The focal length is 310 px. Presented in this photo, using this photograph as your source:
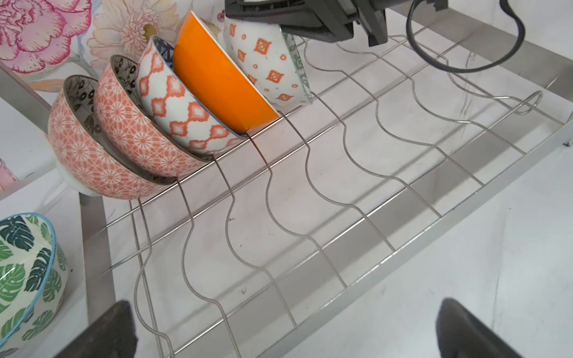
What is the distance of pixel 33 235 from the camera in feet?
0.985

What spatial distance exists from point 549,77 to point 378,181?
0.146 m

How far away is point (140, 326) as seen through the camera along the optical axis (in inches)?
10.53

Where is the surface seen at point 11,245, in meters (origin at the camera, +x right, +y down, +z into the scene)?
(-0.264, 0.058, 0.304)

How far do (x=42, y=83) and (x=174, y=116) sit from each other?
28.2cm

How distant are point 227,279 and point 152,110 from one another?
14.2cm

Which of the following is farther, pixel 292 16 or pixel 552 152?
pixel 552 152

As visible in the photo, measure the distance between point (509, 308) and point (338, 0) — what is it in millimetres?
210

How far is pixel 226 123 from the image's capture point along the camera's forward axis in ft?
0.814

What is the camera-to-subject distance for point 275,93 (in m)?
0.238

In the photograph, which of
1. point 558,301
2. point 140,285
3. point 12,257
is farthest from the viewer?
point 12,257

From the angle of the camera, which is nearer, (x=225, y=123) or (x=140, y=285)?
(x=225, y=123)

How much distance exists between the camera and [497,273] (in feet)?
0.724

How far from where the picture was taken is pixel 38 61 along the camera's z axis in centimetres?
36.6

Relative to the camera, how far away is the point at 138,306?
27.7cm

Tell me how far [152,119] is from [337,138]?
0.171m

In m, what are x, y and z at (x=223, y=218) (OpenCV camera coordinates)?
(-0.059, 0.033, 0.297)

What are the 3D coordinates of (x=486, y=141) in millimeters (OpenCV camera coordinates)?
(176, -32, 269)

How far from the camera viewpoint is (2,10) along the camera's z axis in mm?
322

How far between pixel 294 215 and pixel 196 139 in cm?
10.5

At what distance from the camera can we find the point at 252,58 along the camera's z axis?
21.4 centimetres

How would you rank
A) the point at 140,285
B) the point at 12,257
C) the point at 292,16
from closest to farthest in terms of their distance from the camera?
the point at 292,16 < the point at 140,285 < the point at 12,257

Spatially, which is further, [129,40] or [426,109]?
[129,40]
